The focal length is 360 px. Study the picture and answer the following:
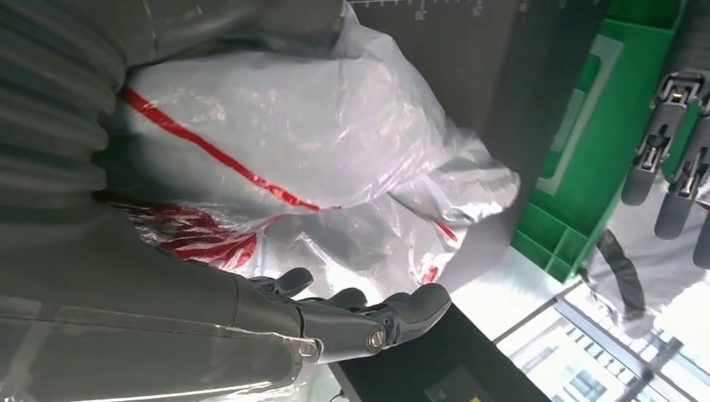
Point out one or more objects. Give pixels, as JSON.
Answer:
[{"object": "green box", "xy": [587, 158]}, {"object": "crumpled package", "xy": [311, 152]}]

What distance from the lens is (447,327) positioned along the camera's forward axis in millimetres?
331

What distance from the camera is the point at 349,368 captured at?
310 mm
